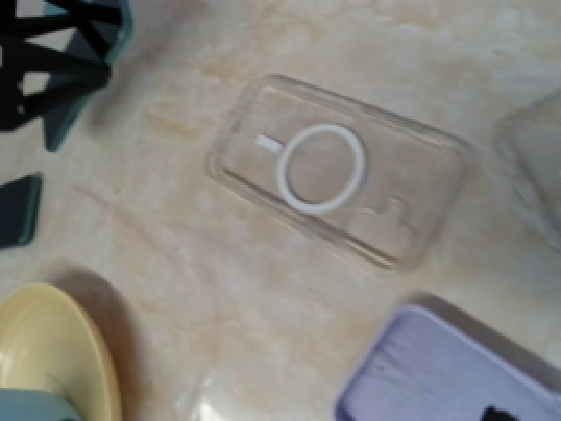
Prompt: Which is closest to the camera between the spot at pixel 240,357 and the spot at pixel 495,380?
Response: The spot at pixel 495,380.

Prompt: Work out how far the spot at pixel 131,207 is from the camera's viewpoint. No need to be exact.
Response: 33cm.

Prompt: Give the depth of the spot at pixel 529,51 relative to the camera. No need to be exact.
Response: 22cm.

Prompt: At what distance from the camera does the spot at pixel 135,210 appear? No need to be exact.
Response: 33cm.

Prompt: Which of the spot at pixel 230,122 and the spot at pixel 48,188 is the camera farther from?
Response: The spot at pixel 48,188.

